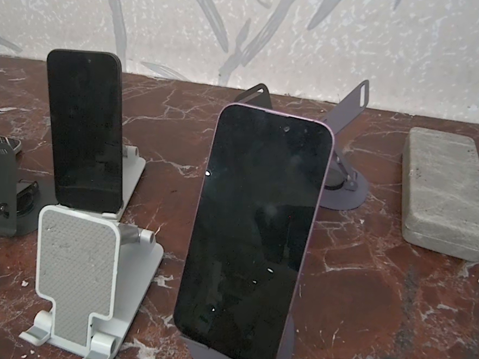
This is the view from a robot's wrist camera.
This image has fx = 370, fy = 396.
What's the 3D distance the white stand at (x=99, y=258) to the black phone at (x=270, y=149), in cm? Approximately 13.2 cm.
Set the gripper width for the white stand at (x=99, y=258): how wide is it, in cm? Approximately 8.3 cm.
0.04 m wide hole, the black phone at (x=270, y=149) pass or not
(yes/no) No.
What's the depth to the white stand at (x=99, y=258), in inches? Approximately 9.8 in.
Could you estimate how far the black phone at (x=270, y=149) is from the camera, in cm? Approximately 21.8 cm.
